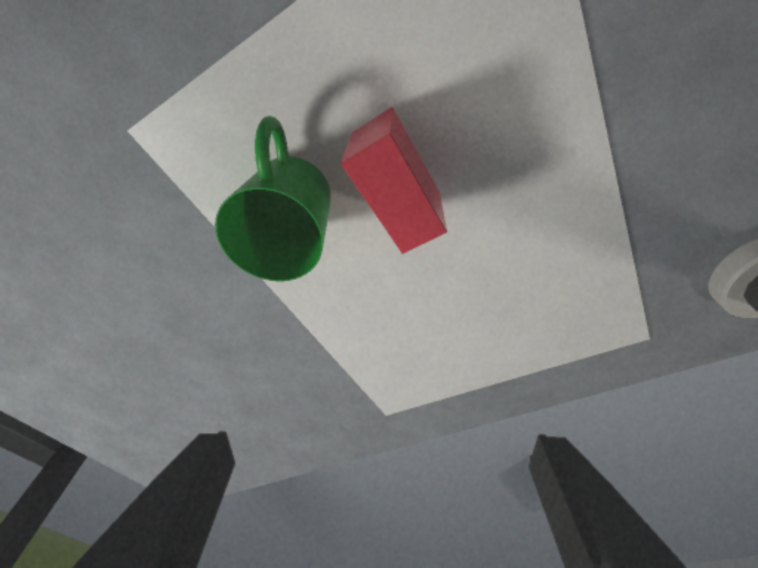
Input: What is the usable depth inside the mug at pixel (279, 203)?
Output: Approx. 78 millimetres.
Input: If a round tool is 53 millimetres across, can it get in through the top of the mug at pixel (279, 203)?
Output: Yes.
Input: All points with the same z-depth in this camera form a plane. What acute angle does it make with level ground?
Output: Approx. 37°.
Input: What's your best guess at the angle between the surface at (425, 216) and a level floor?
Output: Approx. 1°.
